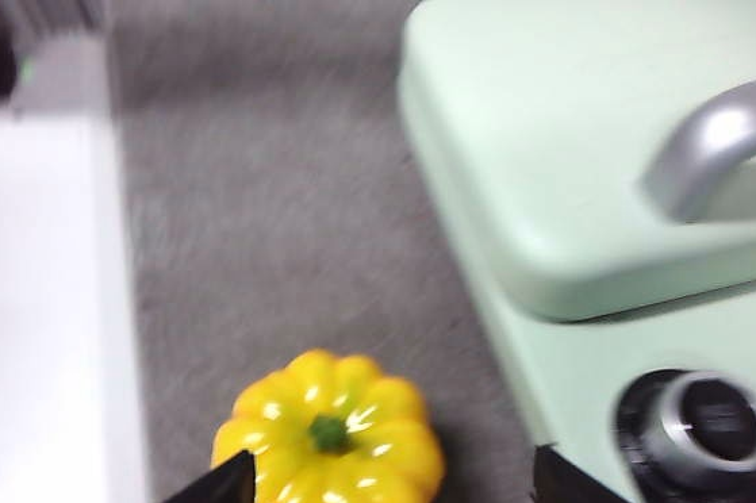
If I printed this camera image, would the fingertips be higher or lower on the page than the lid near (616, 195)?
The fingertips are lower in the camera image.
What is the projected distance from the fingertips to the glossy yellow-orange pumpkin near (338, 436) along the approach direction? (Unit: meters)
Around 0.068 meters to go.
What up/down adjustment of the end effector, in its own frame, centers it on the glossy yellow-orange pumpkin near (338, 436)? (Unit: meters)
It's 0.035 meters down.
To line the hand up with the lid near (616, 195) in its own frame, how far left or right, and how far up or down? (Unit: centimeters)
Move 7.5 centimeters right and 3.7 centimeters up.
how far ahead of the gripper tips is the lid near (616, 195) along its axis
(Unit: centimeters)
Close to 10.6 centimeters.
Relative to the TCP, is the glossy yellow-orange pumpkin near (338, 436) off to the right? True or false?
false
